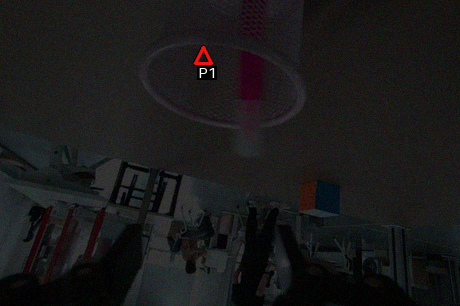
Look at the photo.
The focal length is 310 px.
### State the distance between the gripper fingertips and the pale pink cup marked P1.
114 mm.

